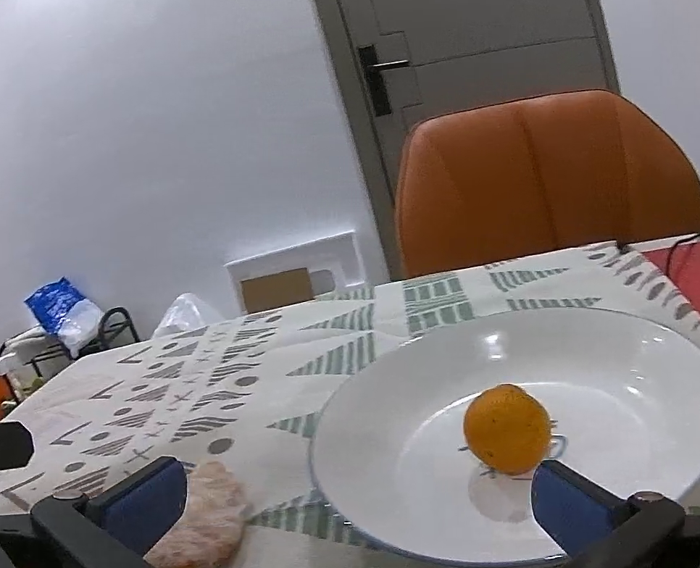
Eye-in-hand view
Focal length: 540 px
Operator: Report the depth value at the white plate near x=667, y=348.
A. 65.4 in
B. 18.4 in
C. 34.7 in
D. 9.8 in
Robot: D
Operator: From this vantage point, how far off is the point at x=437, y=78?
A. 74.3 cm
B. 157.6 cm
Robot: B
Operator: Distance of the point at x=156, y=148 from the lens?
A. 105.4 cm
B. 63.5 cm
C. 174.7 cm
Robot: C
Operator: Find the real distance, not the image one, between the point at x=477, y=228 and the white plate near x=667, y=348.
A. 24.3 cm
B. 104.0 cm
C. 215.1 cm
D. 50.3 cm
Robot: D
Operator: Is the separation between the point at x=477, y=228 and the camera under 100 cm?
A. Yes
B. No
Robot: A
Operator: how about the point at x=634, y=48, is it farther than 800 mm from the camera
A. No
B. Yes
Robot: B
